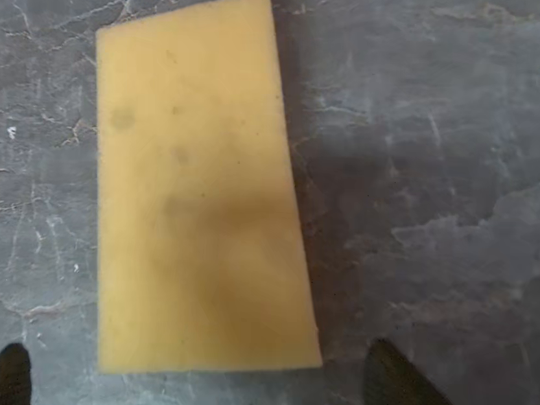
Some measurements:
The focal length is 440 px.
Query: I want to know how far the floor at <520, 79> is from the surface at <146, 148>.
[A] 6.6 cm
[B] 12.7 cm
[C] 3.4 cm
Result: [B] 12.7 cm
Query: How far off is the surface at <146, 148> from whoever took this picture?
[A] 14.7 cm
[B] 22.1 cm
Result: [A] 14.7 cm
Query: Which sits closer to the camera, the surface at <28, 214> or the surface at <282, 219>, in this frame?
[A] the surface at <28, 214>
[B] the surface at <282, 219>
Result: [B] the surface at <282, 219>
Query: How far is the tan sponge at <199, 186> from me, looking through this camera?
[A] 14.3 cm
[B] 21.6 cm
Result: [A] 14.3 cm
